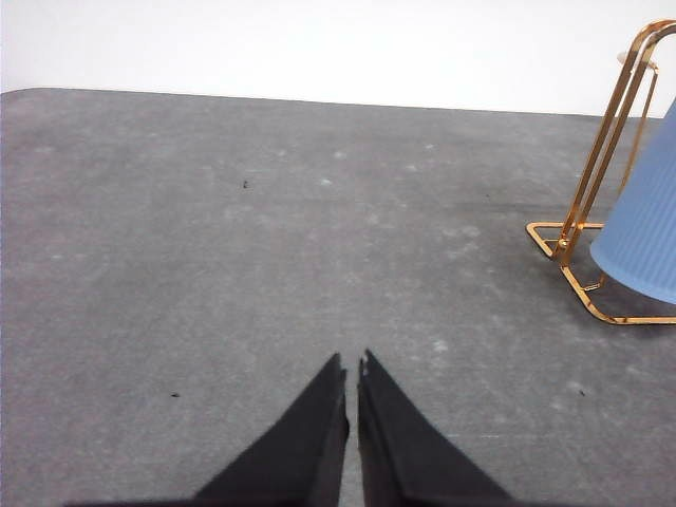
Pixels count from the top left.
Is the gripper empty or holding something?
The gripper is empty.
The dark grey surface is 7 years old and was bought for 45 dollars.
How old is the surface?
The surface is 7 years old.
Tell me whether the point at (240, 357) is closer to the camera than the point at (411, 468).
Nope
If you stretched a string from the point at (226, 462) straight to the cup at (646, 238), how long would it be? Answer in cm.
25.4 cm
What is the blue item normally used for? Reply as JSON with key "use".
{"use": "drinking"}
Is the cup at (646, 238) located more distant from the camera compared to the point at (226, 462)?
Yep
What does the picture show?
A blue cup hangs on a gold wire rack at the right of a mostly bare dark grey surface, with black gripper jaws at the bottom.
